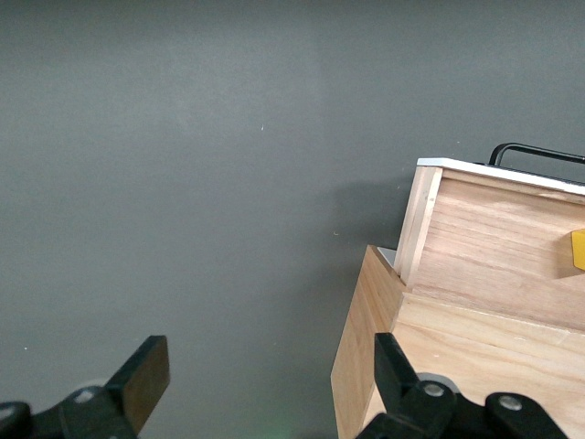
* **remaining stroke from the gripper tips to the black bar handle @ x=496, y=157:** 25.8 cm.
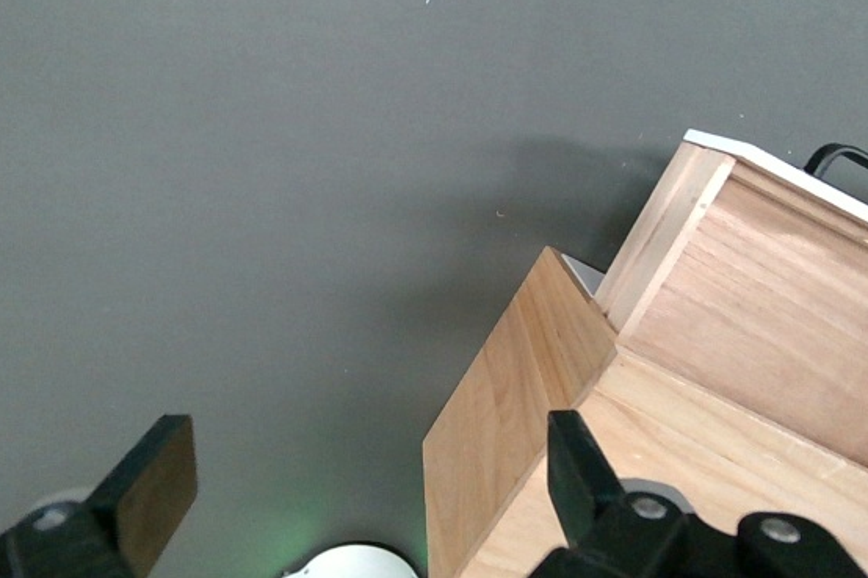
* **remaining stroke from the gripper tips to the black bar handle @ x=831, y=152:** 26.2 cm.
